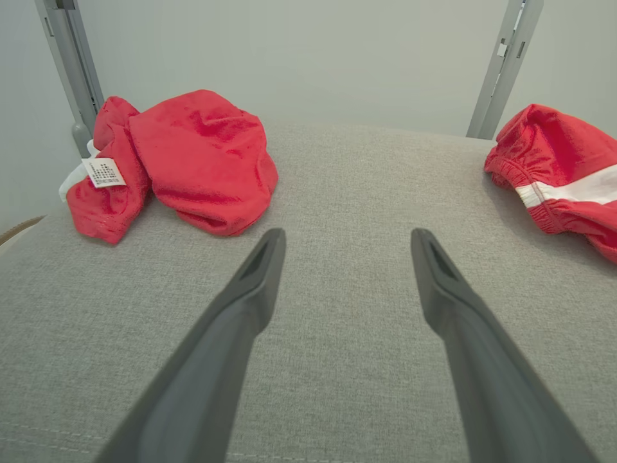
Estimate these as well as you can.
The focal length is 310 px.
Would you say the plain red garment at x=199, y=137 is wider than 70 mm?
yes

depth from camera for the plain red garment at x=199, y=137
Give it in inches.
In camera coordinates, the plain red garment at x=199, y=137 has a depth of 12.1 in.

